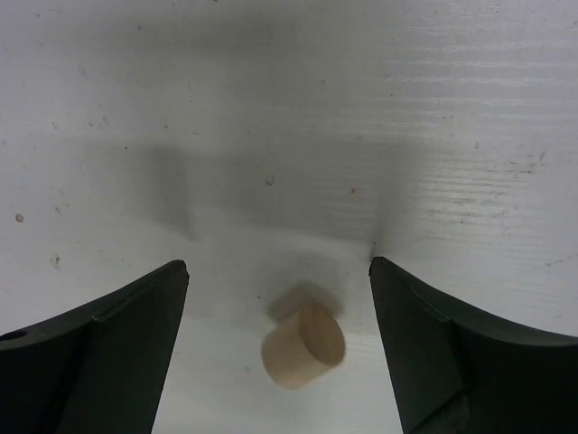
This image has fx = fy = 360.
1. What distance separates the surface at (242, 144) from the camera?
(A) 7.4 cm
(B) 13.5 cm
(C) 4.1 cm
(B)
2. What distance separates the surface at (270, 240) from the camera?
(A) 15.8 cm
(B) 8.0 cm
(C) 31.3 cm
(A)
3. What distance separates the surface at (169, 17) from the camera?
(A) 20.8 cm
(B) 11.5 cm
(B)
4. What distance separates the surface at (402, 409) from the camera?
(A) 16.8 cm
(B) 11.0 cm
(B)
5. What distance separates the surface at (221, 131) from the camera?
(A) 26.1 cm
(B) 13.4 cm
(B)
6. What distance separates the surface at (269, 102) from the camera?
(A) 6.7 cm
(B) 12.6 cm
(B)
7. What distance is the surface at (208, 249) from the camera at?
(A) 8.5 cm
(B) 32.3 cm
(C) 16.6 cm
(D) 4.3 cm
(C)
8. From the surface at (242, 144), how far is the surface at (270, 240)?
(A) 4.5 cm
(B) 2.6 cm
(A)
